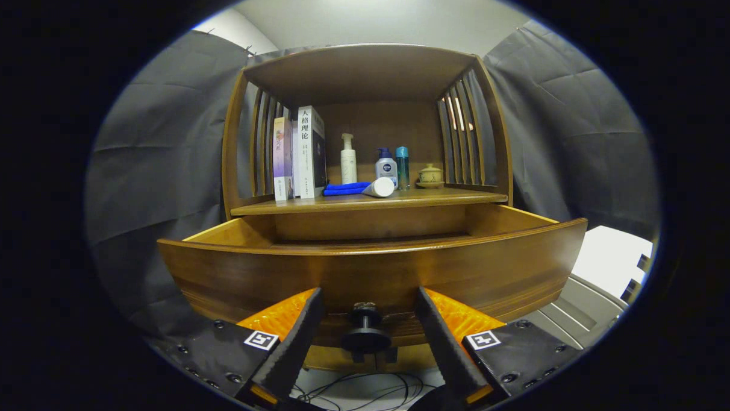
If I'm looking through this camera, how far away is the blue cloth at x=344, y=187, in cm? 49.2 centimeters.
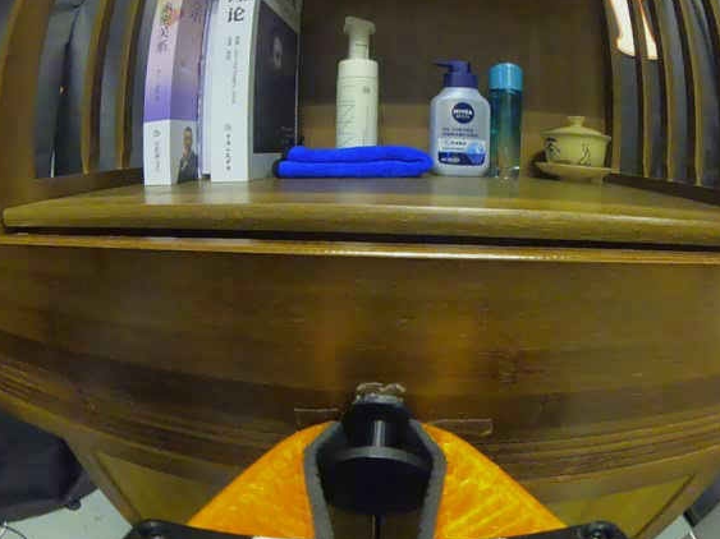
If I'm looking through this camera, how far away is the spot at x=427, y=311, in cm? 14.4 centimeters.
